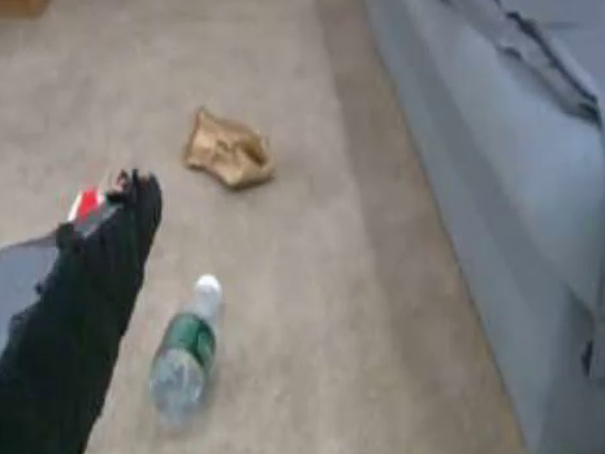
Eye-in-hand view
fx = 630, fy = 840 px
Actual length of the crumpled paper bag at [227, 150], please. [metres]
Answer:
0.16 metres
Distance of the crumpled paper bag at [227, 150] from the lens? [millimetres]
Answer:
1056 millimetres
